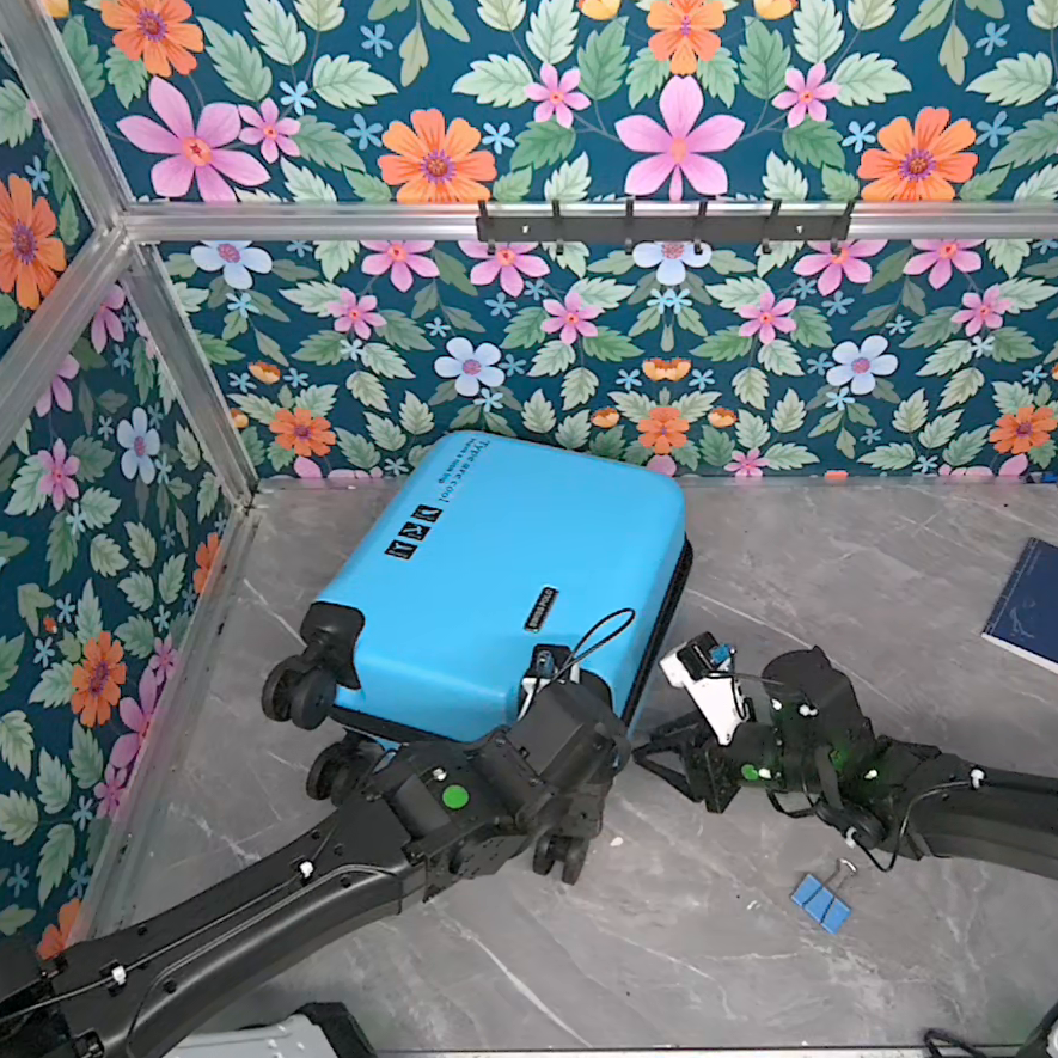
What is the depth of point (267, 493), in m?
1.24
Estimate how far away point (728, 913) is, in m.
0.86
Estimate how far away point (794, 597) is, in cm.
110.0
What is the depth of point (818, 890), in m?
0.85
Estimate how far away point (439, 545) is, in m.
0.89
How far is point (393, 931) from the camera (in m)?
0.85
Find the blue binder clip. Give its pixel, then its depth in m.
(824, 901), 0.847 m
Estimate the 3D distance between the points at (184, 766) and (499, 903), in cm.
38.6
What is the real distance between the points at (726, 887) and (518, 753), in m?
0.40
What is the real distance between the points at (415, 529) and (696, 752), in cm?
36.2
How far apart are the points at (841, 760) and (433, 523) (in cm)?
46.3
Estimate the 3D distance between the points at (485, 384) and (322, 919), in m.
0.79
